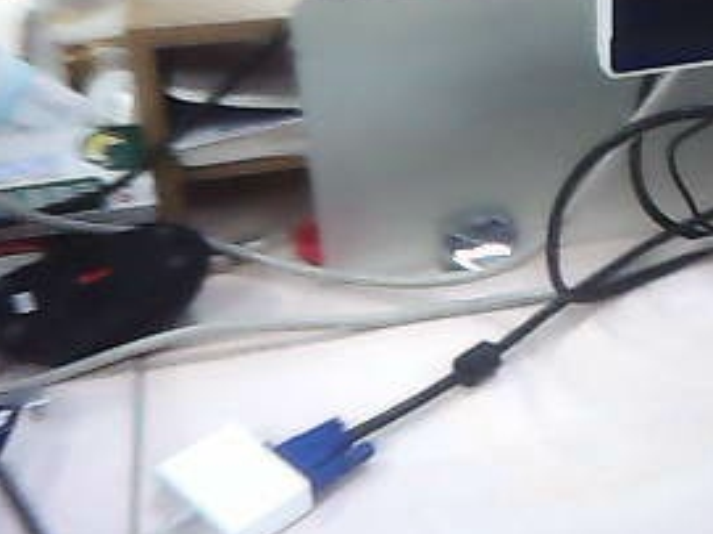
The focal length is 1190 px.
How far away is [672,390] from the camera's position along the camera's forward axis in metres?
0.553

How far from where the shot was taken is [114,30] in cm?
82.9

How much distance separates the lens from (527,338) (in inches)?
23.66

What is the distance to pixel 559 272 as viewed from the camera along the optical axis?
0.607m

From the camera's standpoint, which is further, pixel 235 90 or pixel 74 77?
pixel 74 77

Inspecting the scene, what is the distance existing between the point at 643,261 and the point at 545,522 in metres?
0.203

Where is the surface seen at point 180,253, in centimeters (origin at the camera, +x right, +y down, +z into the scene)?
(-8.9, -0.7, 63.0)

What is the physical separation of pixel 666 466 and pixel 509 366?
0.102 m

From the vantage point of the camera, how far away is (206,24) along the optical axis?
2.123ft

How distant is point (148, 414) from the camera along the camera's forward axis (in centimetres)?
58.2

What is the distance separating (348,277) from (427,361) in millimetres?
83

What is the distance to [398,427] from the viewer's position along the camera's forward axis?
553 millimetres

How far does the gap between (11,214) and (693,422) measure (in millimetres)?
353

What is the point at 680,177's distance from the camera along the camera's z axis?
0.640 m

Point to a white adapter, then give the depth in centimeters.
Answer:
(235, 490), 50.9 centimeters

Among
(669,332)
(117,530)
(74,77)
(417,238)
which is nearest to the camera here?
(117,530)

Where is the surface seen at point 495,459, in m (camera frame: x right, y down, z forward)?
(0.061, 0.084, 0.527)

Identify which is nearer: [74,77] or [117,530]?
[117,530]
